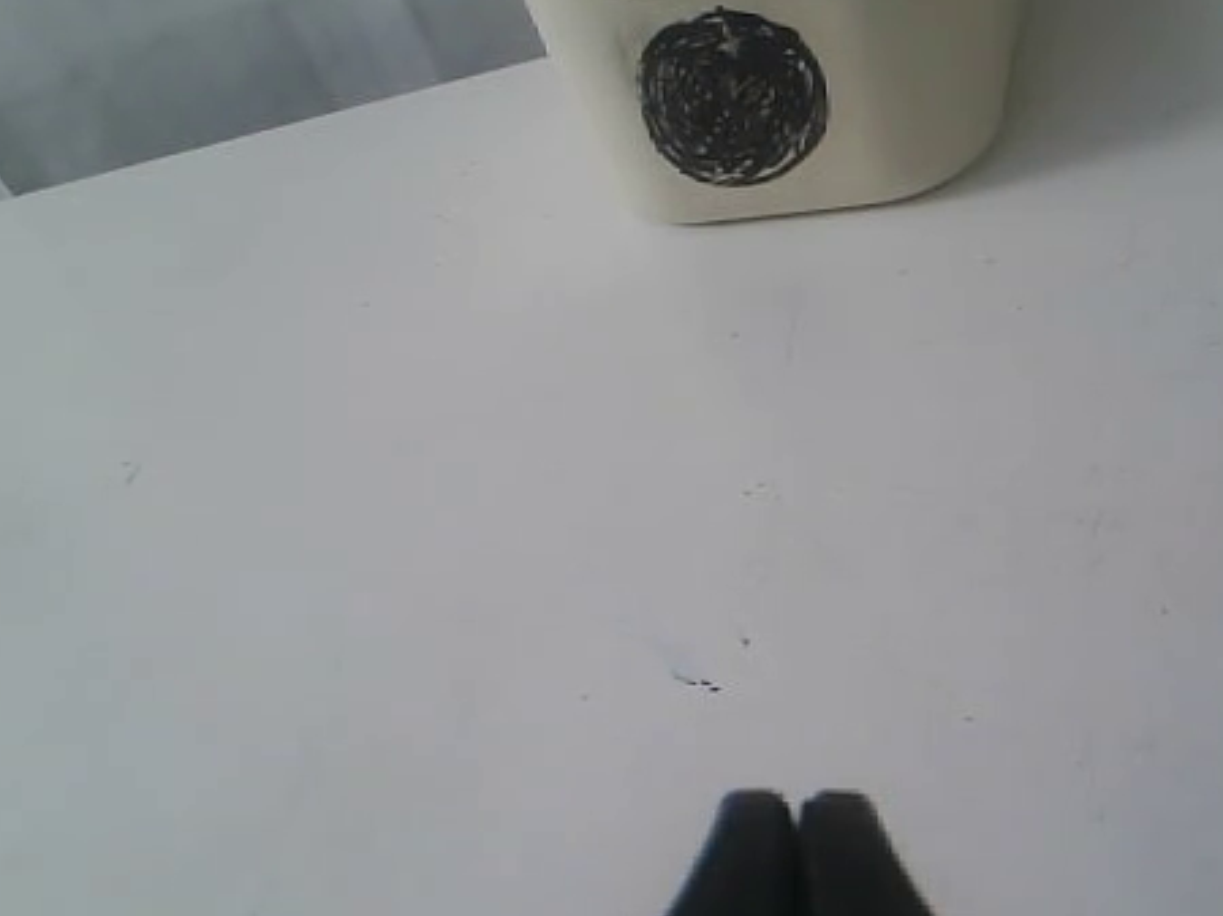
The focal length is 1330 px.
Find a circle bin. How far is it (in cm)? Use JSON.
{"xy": [756, 77], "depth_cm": 45.1}
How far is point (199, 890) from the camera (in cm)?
31.5
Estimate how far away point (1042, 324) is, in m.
0.409
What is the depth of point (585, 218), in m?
0.539
